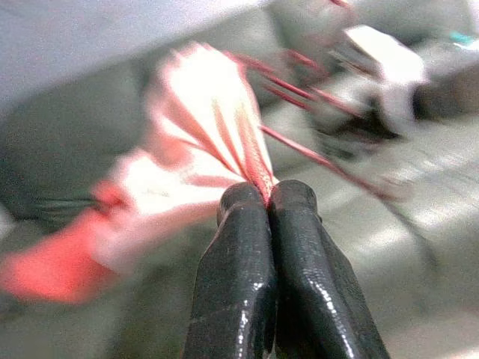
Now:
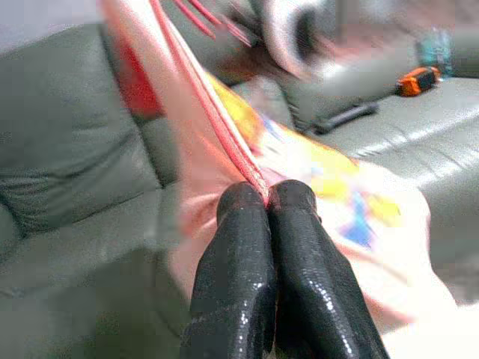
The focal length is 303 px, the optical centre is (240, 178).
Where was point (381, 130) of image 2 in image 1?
[410, 159]
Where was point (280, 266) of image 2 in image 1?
on the gripper
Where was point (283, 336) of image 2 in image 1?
on the gripper
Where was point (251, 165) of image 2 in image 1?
moved
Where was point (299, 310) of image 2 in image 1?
on the gripper
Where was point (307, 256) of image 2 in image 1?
on the gripper
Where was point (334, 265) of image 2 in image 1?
on the gripper
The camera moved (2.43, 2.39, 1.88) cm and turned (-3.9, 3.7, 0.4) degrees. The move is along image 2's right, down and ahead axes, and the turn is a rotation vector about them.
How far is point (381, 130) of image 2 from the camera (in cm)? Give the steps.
Match in image 1: (410, 159)
Lens distortion: small
Without the rotation = (410, 159) rotated by (3.9, -3.7, -0.4) degrees = (386, 138)
Shift in y = 138 − 130 = 8 px, too small to triangulate
Estimated depth ≈ 91.3 cm
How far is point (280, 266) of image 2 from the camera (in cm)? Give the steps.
Match in image 1: it moves with the camera, so can't triangulate
Estimated depth ≈ 6.3 cm
